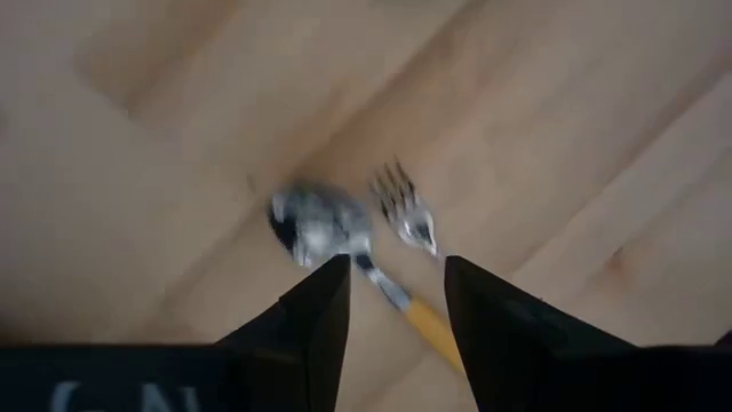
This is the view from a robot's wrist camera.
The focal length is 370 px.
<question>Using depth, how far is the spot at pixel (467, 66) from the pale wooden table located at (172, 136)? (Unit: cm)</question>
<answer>14.1 centimeters.</answer>
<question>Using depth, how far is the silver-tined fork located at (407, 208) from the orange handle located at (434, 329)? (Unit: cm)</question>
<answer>7.9 centimeters.</answer>
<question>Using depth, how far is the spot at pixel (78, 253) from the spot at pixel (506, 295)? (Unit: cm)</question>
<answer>18.2 centimeters.</answer>
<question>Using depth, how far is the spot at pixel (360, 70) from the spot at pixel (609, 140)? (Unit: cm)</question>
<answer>15.3 centimeters.</answer>
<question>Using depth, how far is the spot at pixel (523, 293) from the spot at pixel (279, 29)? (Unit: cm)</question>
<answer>14.1 centimeters.</answer>
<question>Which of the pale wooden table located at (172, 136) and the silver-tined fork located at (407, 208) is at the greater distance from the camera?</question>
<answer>The silver-tined fork.</answer>
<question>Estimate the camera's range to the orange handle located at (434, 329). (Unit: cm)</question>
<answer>22.4 centimeters.</answer>
